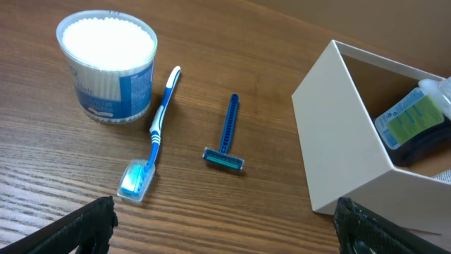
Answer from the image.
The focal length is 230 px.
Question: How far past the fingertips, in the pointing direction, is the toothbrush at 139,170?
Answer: 9.6 cm

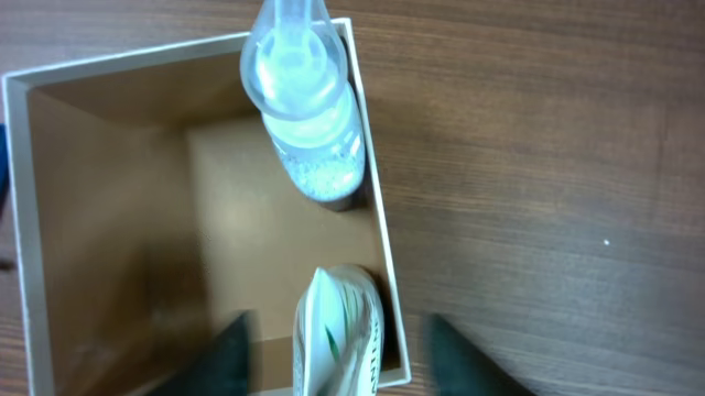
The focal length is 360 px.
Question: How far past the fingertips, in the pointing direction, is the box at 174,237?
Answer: 16.6 cm

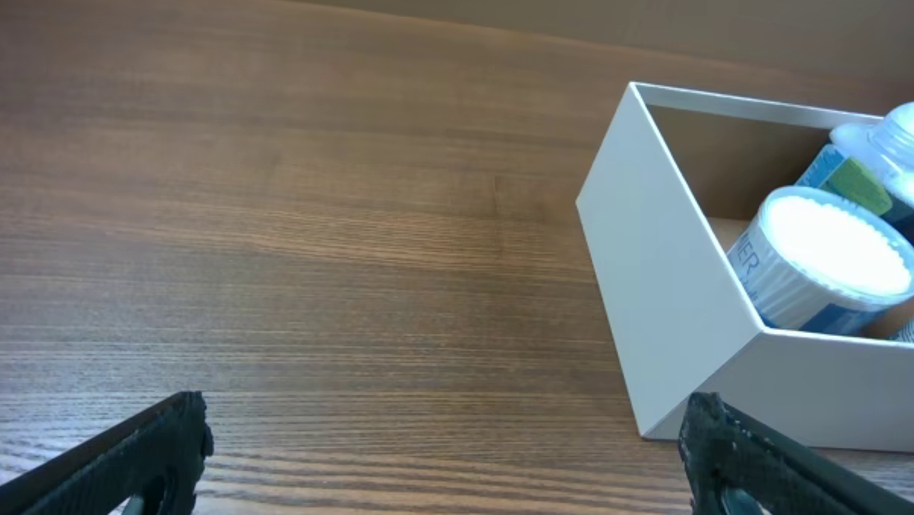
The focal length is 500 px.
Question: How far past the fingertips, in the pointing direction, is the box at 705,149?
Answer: 26.2 cm

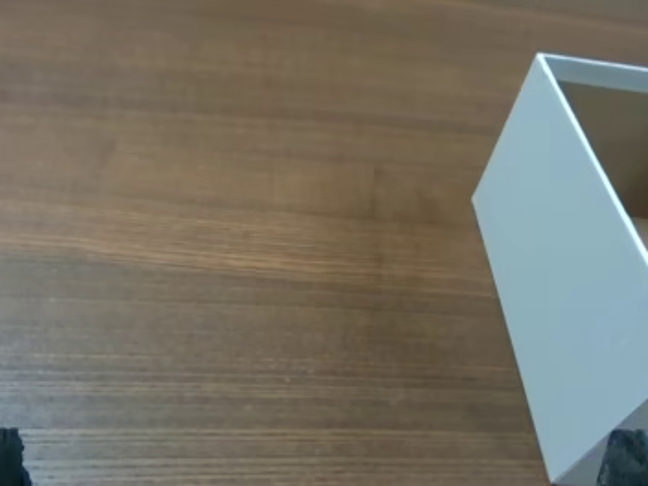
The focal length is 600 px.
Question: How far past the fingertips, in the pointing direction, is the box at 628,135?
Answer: 26.2 cm

